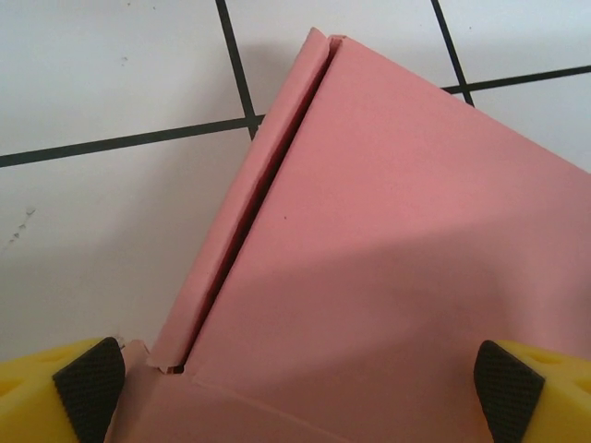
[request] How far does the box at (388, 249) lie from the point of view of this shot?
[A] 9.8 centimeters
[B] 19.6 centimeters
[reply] [A] 9.8 centimeters
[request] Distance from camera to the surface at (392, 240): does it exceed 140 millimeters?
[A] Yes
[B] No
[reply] [B] No
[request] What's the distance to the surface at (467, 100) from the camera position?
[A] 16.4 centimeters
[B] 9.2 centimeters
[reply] [A] 16.4 centimeters
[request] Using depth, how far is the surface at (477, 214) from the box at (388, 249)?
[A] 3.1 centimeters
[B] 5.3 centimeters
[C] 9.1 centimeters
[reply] [A] 3.1 centimeters
